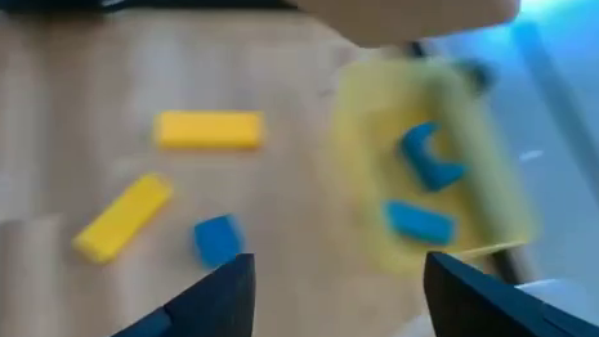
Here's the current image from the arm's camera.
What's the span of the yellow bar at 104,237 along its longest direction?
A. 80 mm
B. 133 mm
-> A
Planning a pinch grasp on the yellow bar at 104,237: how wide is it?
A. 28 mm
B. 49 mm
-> A
